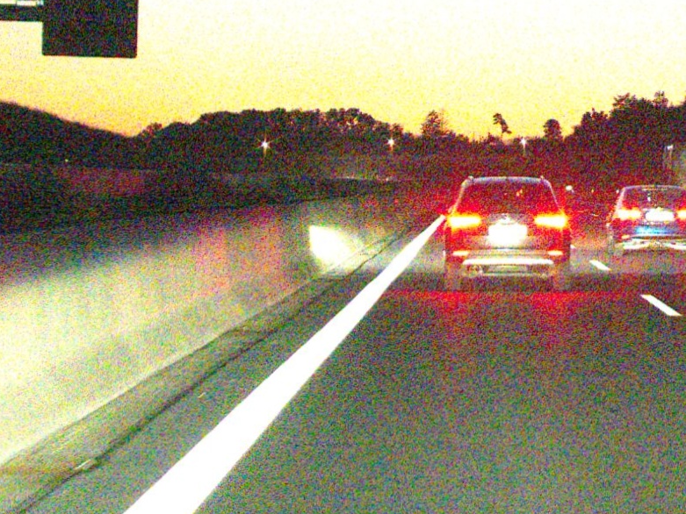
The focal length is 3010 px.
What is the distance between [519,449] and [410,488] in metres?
2.21

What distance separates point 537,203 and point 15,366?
2326 cm

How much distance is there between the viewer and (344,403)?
20.0 meters

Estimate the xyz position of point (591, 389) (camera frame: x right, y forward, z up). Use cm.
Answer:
(181, 2188, -96)

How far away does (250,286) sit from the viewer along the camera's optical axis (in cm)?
3231

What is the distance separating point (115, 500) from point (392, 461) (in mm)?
2467

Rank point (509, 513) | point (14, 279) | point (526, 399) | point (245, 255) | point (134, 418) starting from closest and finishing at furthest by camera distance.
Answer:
point (509, 513) → point (14, 279) → point (134, 418) → point (526, 399) → point (245, 255)

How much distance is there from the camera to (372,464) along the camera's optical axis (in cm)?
1611

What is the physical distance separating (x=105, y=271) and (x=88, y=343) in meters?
1.26

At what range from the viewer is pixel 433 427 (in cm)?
1844

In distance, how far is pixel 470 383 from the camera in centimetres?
2229

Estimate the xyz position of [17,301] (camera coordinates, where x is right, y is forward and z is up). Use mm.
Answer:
(-1845, 17225, -252)

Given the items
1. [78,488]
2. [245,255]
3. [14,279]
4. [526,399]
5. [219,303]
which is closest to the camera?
[78,488]

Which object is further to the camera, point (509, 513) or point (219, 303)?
point (219, 303)

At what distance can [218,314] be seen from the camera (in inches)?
1102

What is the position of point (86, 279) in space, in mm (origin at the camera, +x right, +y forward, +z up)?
(-1693, 20060, -145)

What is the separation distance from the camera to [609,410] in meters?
19.8

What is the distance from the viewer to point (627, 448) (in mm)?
17012

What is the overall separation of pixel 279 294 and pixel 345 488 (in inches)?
783

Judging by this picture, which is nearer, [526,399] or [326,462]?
[326,462]

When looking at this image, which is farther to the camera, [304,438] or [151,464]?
[304,438]

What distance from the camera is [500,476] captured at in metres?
15.4

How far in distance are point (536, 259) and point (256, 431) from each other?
21.7 m
